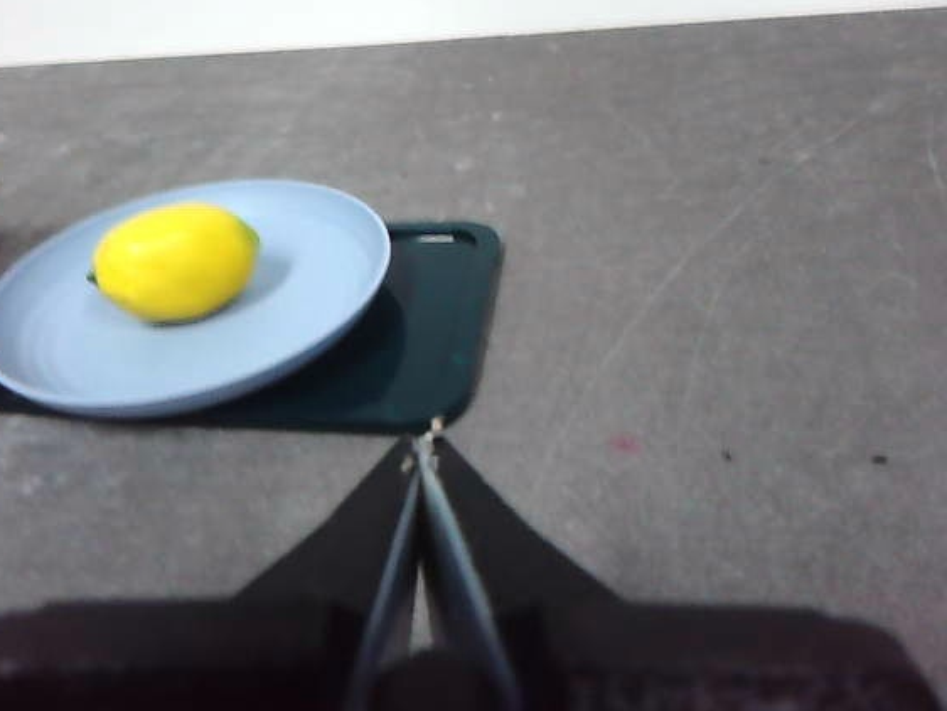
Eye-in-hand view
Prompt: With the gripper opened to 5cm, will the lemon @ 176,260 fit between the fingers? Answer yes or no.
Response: No

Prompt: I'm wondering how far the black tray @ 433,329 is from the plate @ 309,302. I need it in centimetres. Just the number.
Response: 6.7

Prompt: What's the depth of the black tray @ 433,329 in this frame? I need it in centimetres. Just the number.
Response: 36.0

